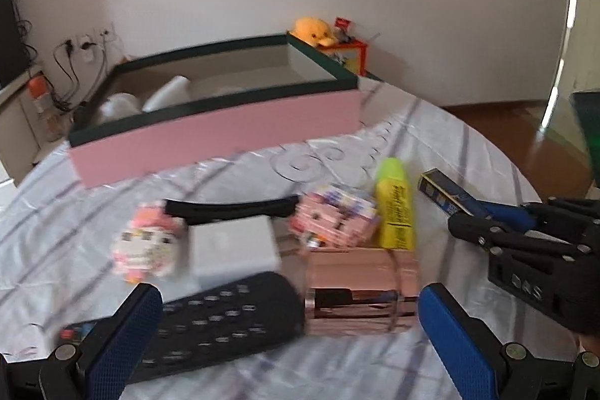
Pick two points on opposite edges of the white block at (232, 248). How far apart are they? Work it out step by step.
Real span ≈ 5.1 cm
Edges: (190, 260), (274, 238)
Span in the image = √((274 − 190)² + (260 − 238)²) = 87 px
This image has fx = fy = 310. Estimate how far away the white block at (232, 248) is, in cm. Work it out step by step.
Depth = focal length × real span ÷ span in the image = 310 × 5.1 ÷ 87 = 18.2 cm
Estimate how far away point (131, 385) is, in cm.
12.4
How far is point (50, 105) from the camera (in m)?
0.873
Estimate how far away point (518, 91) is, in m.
2.013
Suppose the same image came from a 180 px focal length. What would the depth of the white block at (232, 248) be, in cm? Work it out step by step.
Depth = focal length × real span ÷ span in the image = 180 × 5.1 ÷ 87 = 10.6 cm
